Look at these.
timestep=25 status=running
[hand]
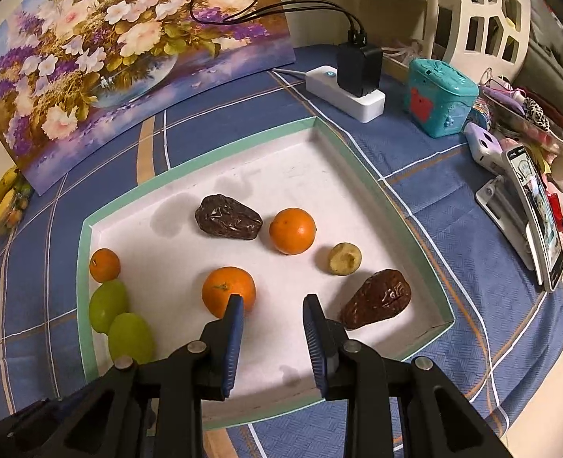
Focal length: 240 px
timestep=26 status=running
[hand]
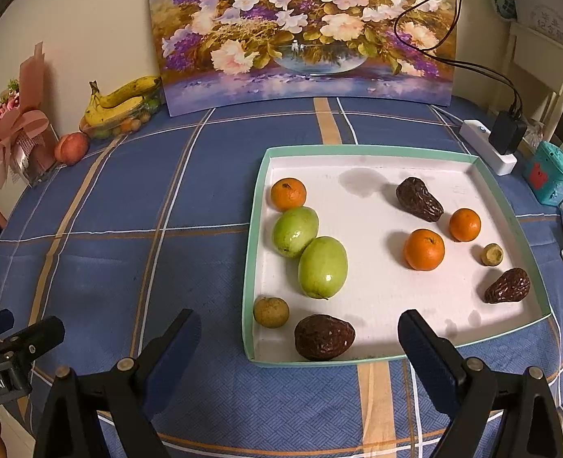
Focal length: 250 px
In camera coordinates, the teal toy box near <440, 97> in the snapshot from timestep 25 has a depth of 8.0 inches.
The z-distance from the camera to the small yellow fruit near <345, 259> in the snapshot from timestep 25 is 6.7 inches.
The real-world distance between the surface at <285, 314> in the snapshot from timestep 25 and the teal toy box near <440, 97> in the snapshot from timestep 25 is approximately 11.2 inches.
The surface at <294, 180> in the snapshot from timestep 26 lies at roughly 9.9 inches from the camera.
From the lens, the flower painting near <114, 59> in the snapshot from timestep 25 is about 9.7 inches away.
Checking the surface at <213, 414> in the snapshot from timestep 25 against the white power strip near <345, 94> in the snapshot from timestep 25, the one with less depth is the surface at <213, 414> in the snapshot from timestep 25.
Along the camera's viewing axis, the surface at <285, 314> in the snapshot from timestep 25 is 6.9 inches out.
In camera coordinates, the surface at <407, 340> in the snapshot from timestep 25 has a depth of 6.0 inches.
